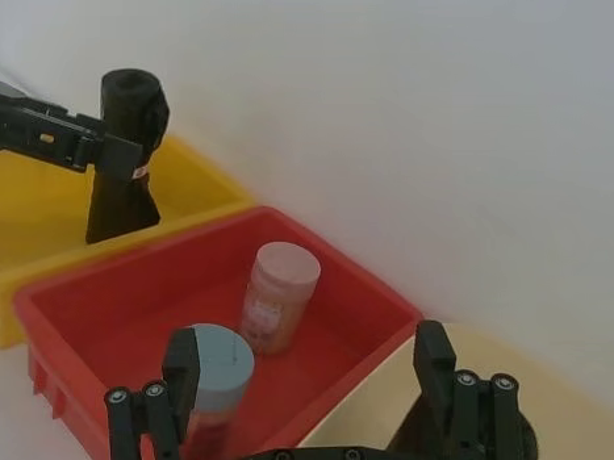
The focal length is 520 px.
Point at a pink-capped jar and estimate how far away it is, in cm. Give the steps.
Position in the image: (285, 271)
Opposite edges: (247, 288), (304, 309)
Size in pixels = √((304 − 247)² + (309 − 288)²) = 61 px
Physical size ≈ 4.5 cm
Depth = focal length × physical size / size in pixels = 520 × 4.5 / 61 = 38.4 cm
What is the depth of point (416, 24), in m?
0.366
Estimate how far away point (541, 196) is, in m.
0.350
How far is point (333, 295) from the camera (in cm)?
44.1
